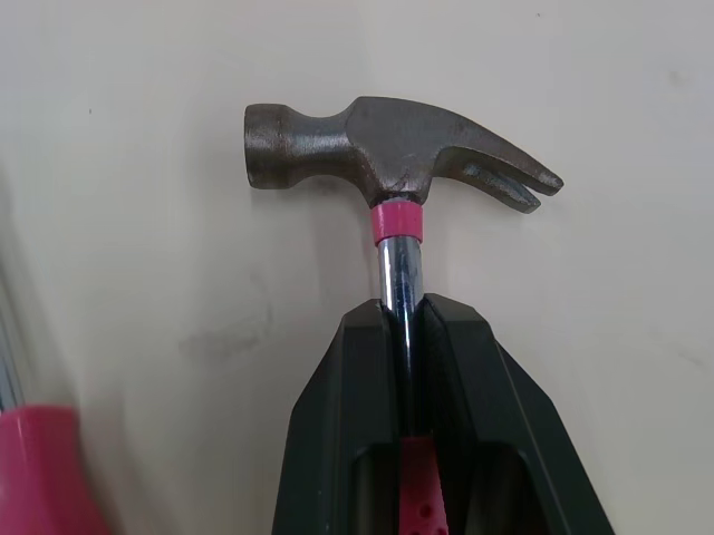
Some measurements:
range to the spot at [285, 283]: 11.1 centimeters.
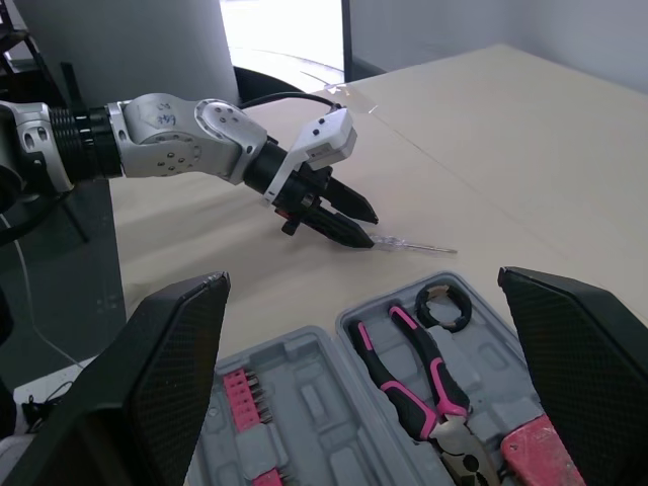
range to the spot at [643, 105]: 62.2 centimeters.
